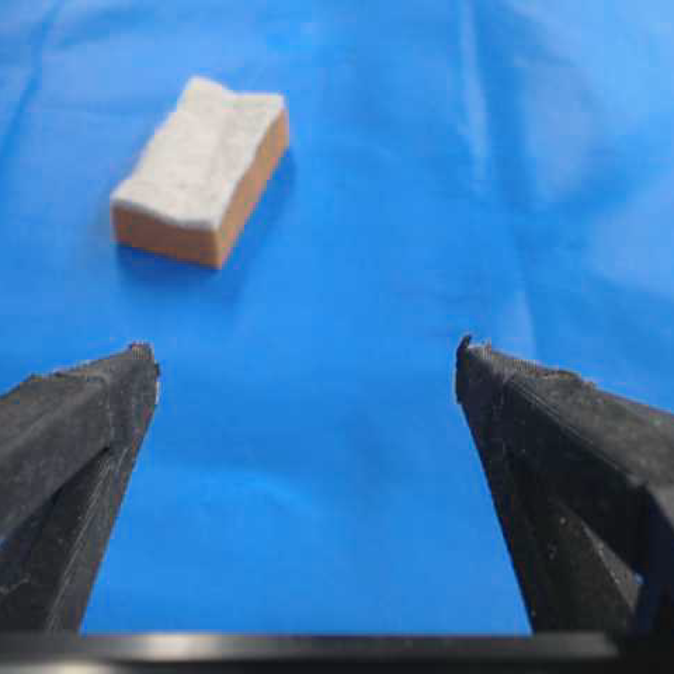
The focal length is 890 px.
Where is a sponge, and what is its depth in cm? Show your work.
Pixel: (204, 170)
Opposite edges: (149, 141), (259, 201)
Size in pixels = sqrt((259 - 149)^2 + (201 - 141)^2) = 125 px
True size ≈ 6.3 cm
Depth = focal length * true size / size in pixels = 890 * 6.3 / 125 = 44.9 cm
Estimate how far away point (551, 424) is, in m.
0.12
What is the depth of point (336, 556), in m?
0.34
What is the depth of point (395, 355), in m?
0.41
